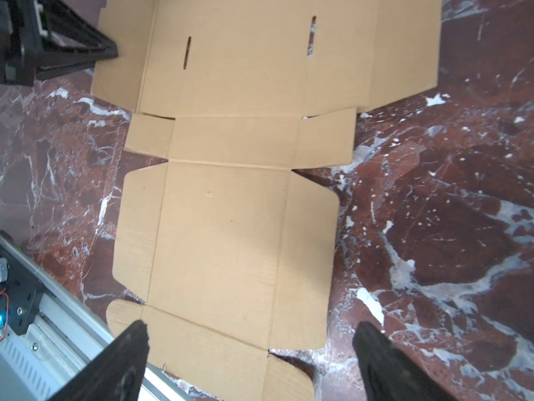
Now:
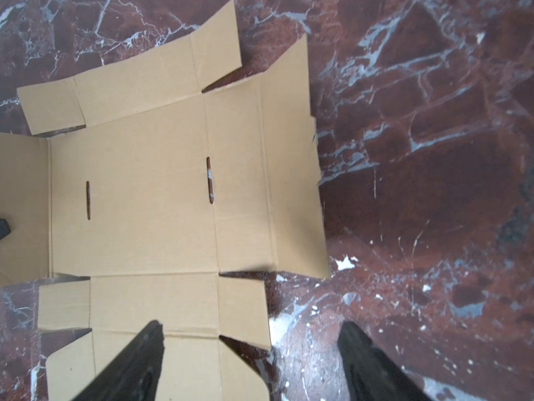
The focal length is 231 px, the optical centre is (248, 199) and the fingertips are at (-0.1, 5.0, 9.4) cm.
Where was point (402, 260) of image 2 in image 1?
[497, 95]
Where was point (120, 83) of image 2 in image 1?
out of view
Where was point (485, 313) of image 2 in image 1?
out of view
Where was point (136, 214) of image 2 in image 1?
[231, 64]
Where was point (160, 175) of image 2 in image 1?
[262, 32]
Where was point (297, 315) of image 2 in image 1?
[376, 147]
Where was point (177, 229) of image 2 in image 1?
[270, 78]
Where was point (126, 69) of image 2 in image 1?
out of view
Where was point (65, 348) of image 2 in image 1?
[143, 169]
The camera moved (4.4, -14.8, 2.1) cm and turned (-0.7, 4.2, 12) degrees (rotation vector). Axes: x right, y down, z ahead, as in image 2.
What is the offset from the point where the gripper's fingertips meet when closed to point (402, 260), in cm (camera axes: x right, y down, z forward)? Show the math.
Match in image 1: (497, 95)
Lens distortion: small
Corrected for the turn = (497, 95) rotated by (0.7, -4.2, -12) degrees = (440, 54)
Parallax in y = 54 - 260 = -206 px
Pixels from centre = 54 - 199 = -145 px
Depth = (focal length * move down - pixels from centre * move ahead) / parallax = (231 * (-14.8) - (-145) * 2.1) / (-206) = (-3418.8 - (-304.5)) / (-206) = -3114.3 / (-206) = 15.1 cm
Right of the camera ≈ 10.1 cm
Down from the camera ≈ 3.7 cm
Offset = (right, down, depth) - fingertips = (10.1, 3.7, 15.1) - (-0.1, 5.0, 9.4) = (10.2, -1.3, 5.7) cm
Between the fingers? no
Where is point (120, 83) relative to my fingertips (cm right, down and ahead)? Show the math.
Match in image 1: out of view, so can't triangulate
Estimated depth ≈ 23.6 cm
Right of the camera ≈ -13.0 cm
Down from the camera ≈ -11.1 cm
Offset = (right, down, depth) - fingertips = (-13.0, -11.1, 23.6) - (-0.1, 5.0, 9.4) = (-12.9, -16.1, 14.2) cm
Between the fingers? no
